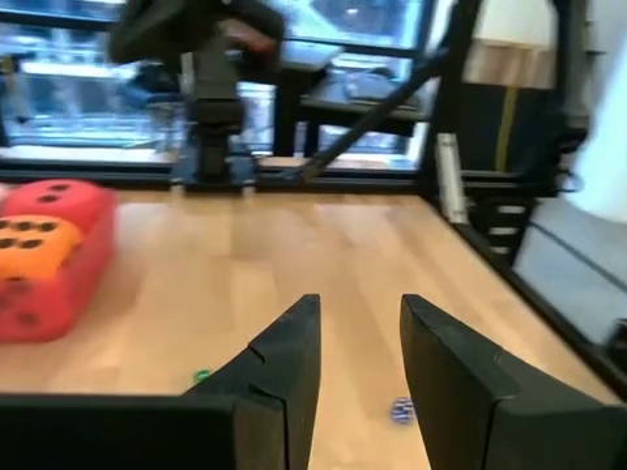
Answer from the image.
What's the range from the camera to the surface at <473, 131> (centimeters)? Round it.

328 centimeters

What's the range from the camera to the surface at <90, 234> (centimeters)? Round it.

41 centimeters

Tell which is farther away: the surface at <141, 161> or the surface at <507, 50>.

the surface at <507, 50>

